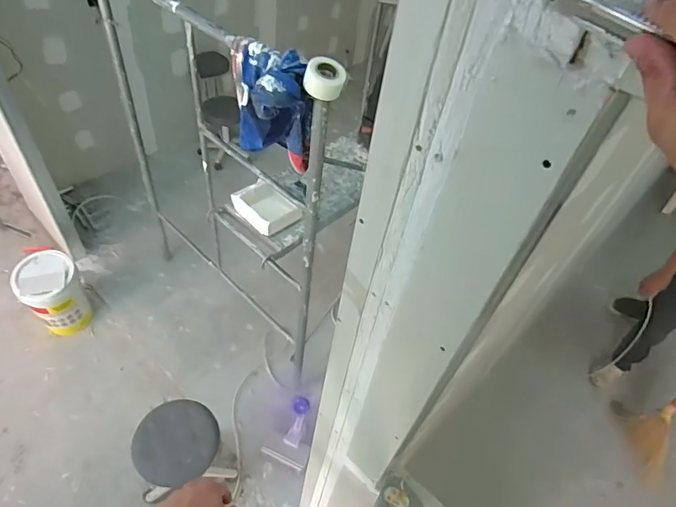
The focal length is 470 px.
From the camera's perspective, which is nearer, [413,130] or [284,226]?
[413,130]

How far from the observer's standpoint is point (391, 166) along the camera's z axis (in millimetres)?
535

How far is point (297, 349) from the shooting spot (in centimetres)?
217.1

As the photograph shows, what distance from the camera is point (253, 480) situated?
7.138 feet

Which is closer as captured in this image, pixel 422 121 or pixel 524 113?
pixel 524 113

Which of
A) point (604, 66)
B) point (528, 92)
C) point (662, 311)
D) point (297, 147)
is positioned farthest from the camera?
point (662, 311)

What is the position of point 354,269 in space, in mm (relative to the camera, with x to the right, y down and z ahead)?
(23, 24, 682)

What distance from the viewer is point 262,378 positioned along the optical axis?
2.413 m

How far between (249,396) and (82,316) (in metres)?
1.092

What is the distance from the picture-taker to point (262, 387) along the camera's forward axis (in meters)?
2.373

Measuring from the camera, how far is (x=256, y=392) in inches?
93.83

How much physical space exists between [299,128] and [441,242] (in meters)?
0.916

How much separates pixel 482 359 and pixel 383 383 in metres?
1.871

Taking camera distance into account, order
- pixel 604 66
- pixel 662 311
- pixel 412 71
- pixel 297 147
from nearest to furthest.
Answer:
pixel 604 66 → pixel 412 71 → pixel 297 147 → pixel 662 311

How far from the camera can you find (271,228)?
200.2cm

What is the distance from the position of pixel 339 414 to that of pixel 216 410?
5.404 ft

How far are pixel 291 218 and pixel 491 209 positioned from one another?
1559 mm

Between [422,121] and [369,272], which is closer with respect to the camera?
[422,121]

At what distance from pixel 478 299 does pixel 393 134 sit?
206mm

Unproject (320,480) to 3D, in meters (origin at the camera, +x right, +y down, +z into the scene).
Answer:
(-0.051, 0.675, 1.355)

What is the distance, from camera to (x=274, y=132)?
1.374 m

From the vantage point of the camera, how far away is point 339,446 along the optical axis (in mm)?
1114

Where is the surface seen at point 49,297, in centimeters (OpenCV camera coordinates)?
(-155.9, 23.4, 241.5)
